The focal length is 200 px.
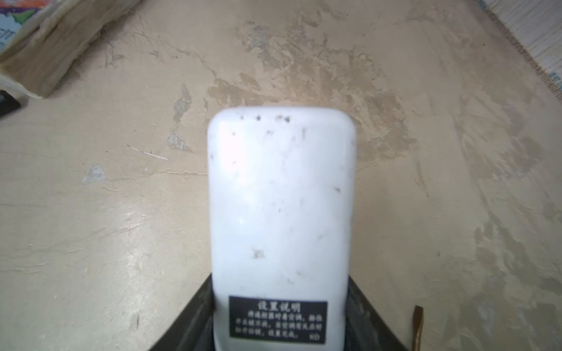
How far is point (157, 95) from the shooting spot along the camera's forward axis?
0.654ft

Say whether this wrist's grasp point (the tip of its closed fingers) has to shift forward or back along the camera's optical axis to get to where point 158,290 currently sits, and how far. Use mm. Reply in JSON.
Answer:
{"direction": "forward", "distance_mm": 52}

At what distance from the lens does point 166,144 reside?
0.601 ft

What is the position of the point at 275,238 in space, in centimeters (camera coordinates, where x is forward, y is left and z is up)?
(6.6, 0.1, -2.1)

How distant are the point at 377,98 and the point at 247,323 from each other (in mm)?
235

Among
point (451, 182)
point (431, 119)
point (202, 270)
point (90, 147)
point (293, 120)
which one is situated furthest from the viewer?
point (431, 119)

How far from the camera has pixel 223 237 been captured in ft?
0.224

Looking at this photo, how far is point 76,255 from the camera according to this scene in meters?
0.149

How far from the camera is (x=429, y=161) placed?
0.203 m

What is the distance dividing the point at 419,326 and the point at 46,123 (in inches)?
13.98

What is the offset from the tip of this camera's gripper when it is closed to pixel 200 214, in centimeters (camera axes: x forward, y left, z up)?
(7.2, 6.4, 1.8)

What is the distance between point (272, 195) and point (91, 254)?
17.0 cm

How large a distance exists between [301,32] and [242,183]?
0.820ft

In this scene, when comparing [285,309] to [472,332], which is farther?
[472,332]

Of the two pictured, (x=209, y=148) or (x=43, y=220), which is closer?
(x=209, y=148)

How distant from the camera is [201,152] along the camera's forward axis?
184mm

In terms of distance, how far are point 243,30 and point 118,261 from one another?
0.254 metres

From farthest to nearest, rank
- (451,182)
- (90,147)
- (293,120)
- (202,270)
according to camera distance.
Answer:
(451,182)
(90,147)
(202,270)
(293,120)

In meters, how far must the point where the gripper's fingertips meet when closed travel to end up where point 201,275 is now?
0.084

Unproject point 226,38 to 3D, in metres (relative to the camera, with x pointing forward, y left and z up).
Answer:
(0.233, 0.060, 0.148)

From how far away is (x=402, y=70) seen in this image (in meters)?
0.242

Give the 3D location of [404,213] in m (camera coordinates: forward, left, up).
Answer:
(0.182, -0.116, -0.035)

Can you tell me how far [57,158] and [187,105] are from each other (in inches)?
4.54

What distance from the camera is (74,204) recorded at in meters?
0.160

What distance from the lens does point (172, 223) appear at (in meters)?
0.161

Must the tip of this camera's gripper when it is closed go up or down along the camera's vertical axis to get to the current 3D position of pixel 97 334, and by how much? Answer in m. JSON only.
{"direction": "down", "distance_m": 0.053}
